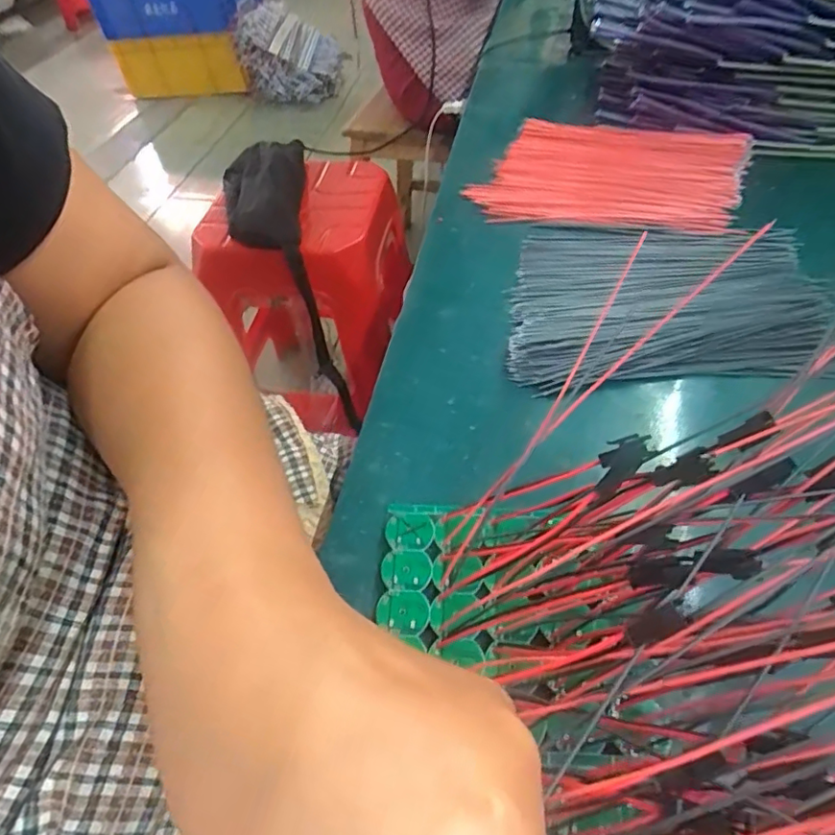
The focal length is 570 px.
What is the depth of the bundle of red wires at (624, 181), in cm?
44.9
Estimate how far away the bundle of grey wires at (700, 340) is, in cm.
34.9
